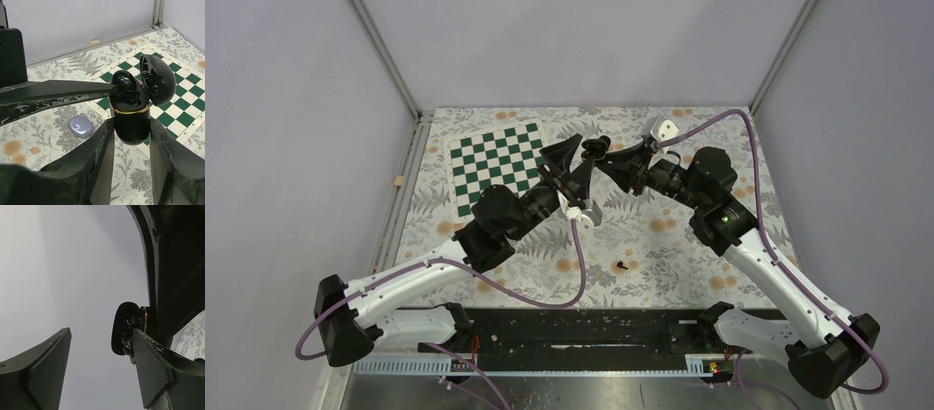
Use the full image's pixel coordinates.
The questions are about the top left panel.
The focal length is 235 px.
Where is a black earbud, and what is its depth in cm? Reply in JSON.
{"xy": [124, 80], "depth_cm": 14.7}
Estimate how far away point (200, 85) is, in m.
0.705
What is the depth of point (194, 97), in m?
0.671
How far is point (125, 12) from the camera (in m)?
0.883
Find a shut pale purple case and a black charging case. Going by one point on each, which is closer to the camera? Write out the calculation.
Shut pale purple case: pixel (84, 125), depth ≈ 56.9 cm
Black charging case: pixel (131, 118), depth ≈ 13.2 cm
Compare the depths: 13.2 < 56.9
Closer: black charging case
